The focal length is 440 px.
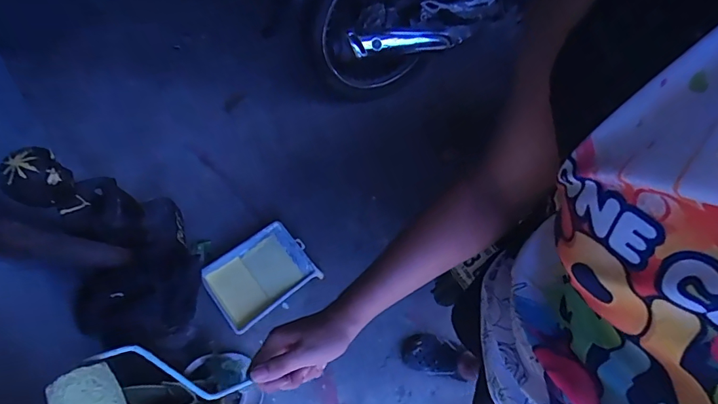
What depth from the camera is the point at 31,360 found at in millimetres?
1035

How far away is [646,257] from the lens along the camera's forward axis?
24.7cm

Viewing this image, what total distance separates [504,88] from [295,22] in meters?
0.819

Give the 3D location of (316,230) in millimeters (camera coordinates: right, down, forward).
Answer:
(-163, 111, 1702)

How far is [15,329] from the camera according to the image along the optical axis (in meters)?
1.009

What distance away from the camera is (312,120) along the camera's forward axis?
1682 millimetres

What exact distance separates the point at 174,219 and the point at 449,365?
98.7 cm

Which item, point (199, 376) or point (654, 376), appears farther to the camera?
point (199, 376)

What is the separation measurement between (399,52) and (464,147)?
20.65 inches

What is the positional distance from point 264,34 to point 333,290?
2.952 feet

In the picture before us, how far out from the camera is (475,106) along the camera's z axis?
1.722 meters

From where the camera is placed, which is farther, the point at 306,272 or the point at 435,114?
the point at 435,114

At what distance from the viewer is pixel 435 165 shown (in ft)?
5.889

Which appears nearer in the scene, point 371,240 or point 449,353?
point 449,353

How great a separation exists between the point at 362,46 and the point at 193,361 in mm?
1041

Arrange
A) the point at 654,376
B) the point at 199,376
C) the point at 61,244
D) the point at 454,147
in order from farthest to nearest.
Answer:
the point at 454,147
the point at 199,376
the point at 61,244
the point at 654,376

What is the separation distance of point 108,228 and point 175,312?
0.302 m

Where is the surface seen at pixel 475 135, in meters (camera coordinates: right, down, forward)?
(0.455, -0.262, 1.745)

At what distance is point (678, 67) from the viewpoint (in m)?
0.211

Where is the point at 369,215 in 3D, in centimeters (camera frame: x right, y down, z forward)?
(3.9, 5.1, 173.2)

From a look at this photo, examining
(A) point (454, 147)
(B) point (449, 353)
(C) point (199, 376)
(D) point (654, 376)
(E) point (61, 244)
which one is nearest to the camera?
(D) point (654, 376)

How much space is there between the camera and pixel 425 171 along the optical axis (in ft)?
5.890

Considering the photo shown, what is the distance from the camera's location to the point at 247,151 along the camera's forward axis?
1.651 meters
